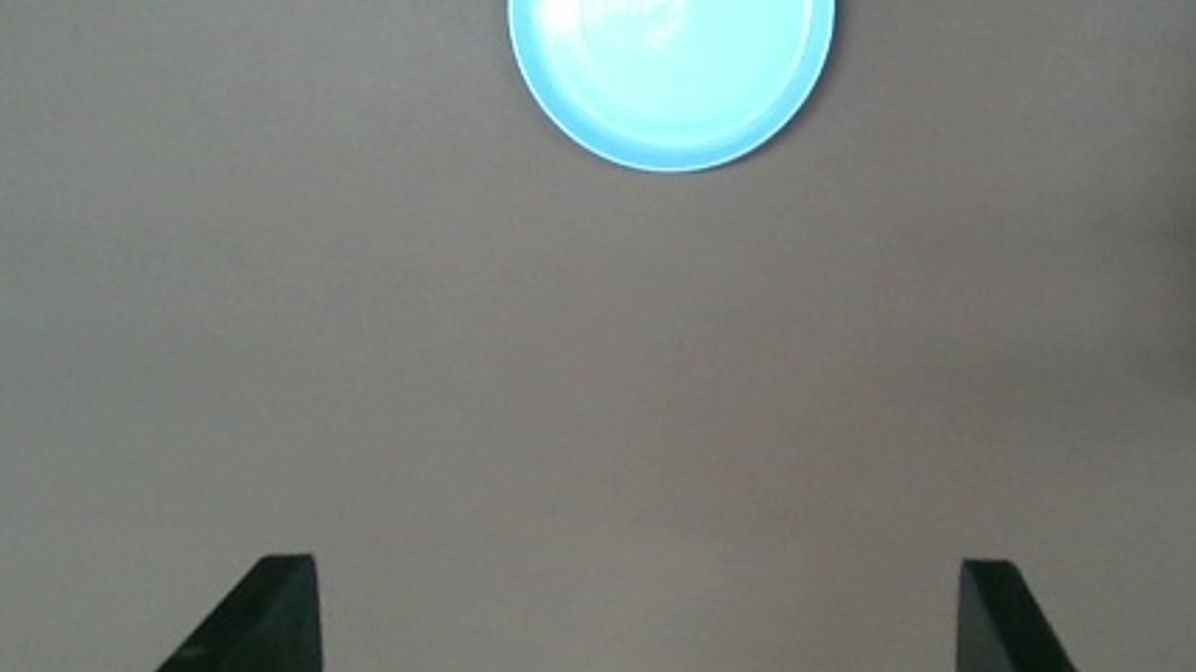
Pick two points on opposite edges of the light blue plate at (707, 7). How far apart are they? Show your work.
Physical size ≈ 18.5 cm
Edges: (511, 7), (833, 7)
Apparent size = 833 - 511 = 322 px
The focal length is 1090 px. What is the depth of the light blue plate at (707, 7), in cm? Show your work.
Depth = focal length · physical size / apparent size = 1090 · 18.5 / 322 = 62.6 cm
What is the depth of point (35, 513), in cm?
70.8
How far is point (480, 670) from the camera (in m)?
0.687
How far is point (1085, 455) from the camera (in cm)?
63.5
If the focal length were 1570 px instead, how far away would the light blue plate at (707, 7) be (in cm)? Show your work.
Depth = focal length · physical size / apparent size = 1570 · 18.5 / 322 = 90.2 cm
